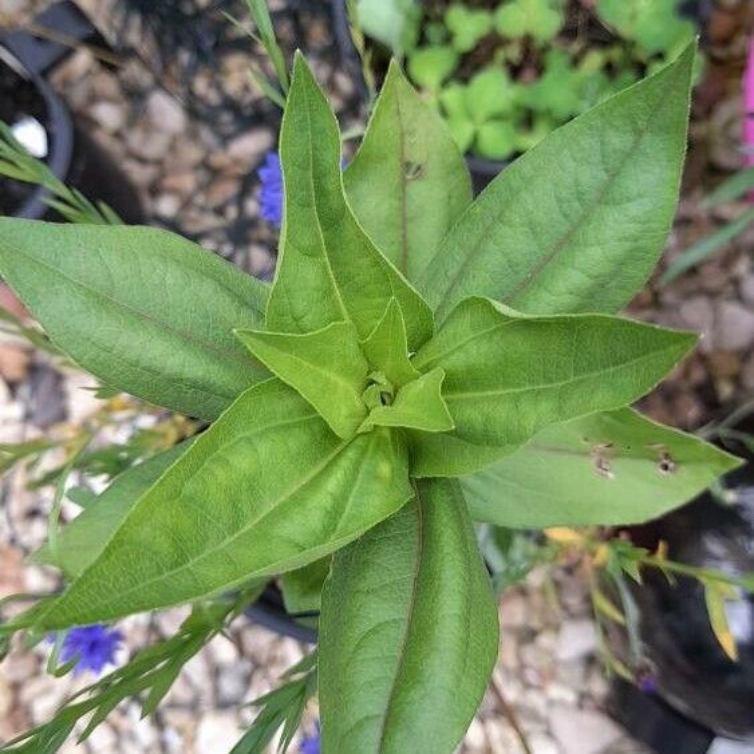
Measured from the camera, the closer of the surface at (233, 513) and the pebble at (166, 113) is the surface at (233, 513).
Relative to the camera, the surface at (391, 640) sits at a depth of 364 mm.
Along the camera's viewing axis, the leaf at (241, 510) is 347 mm out.
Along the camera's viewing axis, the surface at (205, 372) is 381 mm out.
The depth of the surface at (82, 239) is 367 mm.
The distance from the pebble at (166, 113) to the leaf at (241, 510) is 453 mm.
